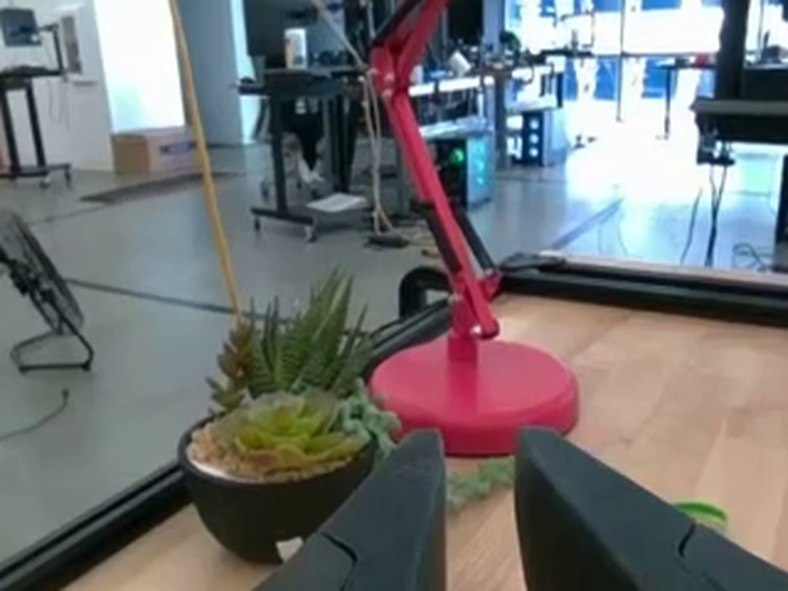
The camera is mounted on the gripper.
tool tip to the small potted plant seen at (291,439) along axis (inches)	9.5
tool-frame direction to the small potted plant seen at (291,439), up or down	down
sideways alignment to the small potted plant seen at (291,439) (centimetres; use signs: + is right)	-6.3
